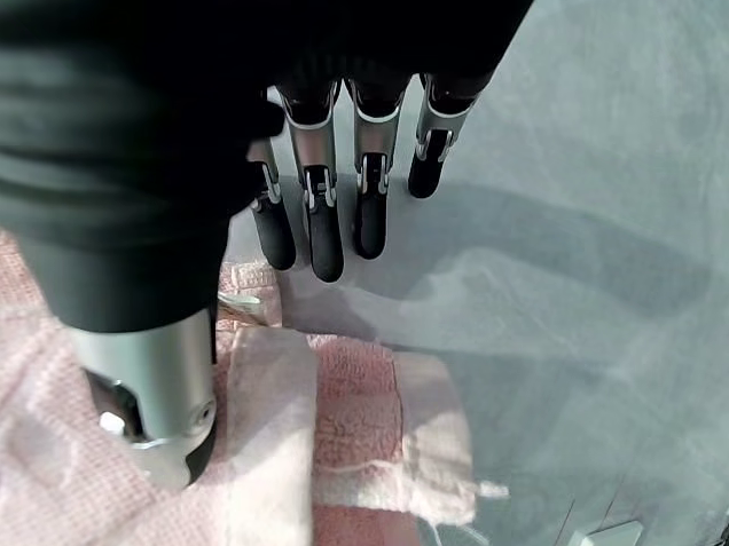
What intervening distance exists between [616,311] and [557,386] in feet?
0.225

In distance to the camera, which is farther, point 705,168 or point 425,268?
point 705,168

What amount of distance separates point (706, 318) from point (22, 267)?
0.450 metres

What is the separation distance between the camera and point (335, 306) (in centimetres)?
18.3

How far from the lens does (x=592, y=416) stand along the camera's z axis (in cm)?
28.9

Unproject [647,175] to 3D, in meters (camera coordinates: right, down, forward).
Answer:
(0.185, -0.063, 0.249)

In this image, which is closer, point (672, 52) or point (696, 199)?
point (672, 52)

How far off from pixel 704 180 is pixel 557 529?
0.302 metres

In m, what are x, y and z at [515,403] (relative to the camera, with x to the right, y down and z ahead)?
(0.105, 0.092, 0.255)

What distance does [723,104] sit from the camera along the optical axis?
26.1 centimetres

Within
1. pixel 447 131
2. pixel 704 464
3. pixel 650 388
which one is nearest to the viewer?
pixel 447 131

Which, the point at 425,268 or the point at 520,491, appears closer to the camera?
the point at 425,268

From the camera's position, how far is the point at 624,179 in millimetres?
242

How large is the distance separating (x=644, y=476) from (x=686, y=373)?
0.107 metres

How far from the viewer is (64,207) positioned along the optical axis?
0.050 meters

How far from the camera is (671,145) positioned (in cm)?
25.0

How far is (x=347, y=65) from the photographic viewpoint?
7.8 centimetres

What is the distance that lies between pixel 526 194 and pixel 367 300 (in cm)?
11.3

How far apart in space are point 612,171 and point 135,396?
275mm

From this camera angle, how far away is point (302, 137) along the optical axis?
0.130m

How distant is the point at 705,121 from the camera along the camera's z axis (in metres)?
0.257

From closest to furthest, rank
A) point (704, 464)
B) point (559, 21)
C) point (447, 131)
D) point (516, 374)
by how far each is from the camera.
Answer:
point (447, 131) < point (559, 21) < point (516, 374) < point (704, 464)

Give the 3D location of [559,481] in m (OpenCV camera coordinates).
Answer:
(0.160, 0.171, 0.296)
